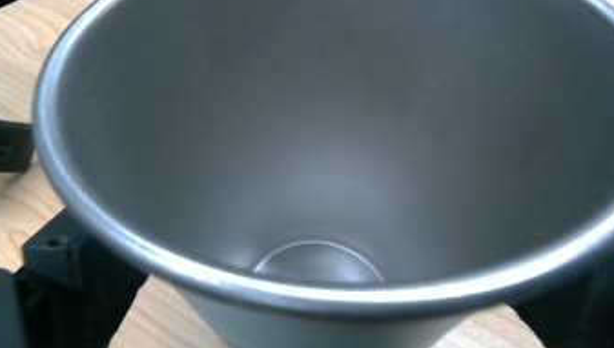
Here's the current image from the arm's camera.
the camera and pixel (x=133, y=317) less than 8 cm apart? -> No
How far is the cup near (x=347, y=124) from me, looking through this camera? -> 10.9 cm
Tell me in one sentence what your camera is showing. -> The picture looks down into an empty, silver-grey metal cup over a light wood-grain surface, with black gripper parts on either side.
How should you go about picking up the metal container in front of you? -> Grip it gently from opposite sides below the rim and keep it upright so it doesn't slip or tip.
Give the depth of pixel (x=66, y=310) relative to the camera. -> 6.5 cm
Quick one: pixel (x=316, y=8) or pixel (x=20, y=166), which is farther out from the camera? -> Pixel (x=20, y=166)
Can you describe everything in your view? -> A round, open metal container with a smooth grey interior and a shiny rim fills most of the view, and it looks empty. Below and around it is a surface with a light wood grain. Black gripper parts show at the left and right edges.
